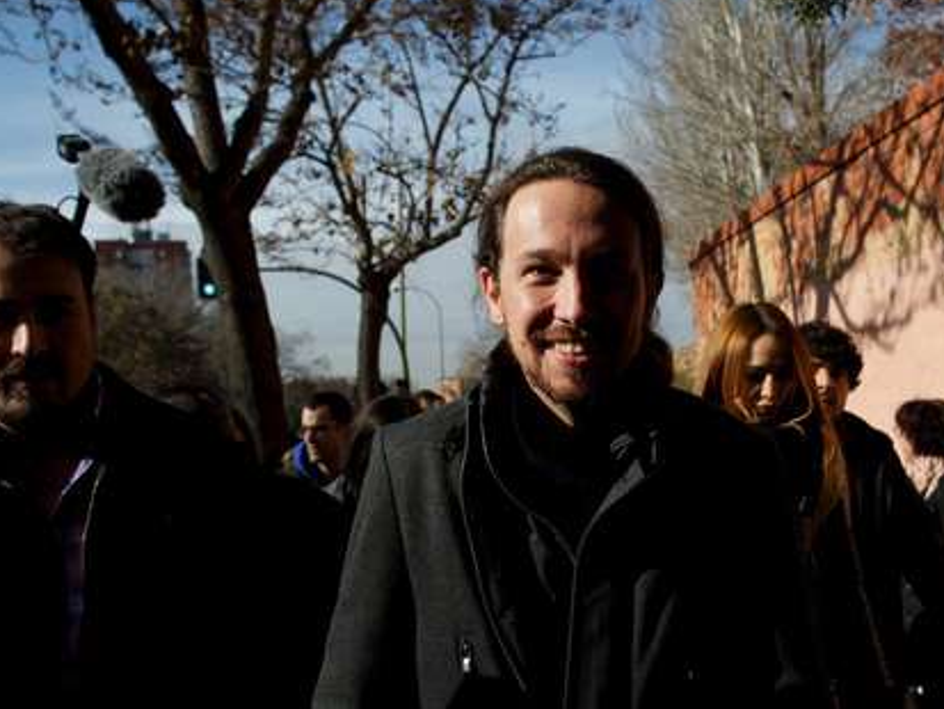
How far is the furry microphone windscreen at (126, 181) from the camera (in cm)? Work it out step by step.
Edges: (78, 185), (163, 185)
Physical span ≈ 25.9 cm
Span in pixels = 163 − 78 = 85 px
Focal length ≈ 1140 px
Depth = focal length × physical span / span in pixels = 1140 × 25.9 / 85 = 347.4 cm
